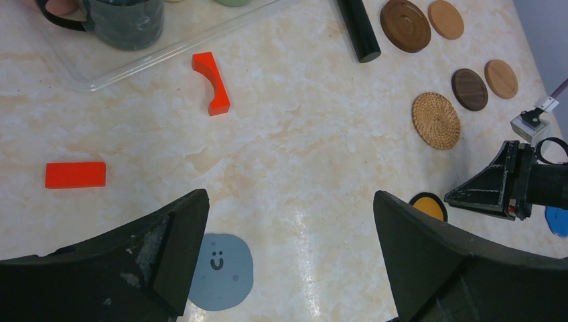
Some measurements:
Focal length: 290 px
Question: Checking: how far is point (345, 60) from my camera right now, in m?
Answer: Depth: 0.475m.

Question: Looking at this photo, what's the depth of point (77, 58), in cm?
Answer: Point (77, 58) sits about 33.4cm away.

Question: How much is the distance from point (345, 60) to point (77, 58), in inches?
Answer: The distance is about 14.7in.

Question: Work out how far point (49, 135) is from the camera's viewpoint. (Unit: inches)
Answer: Depth: 12.1in.

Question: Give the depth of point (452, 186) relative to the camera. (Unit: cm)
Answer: Maybe 49.0cm.

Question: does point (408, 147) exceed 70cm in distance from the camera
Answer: No

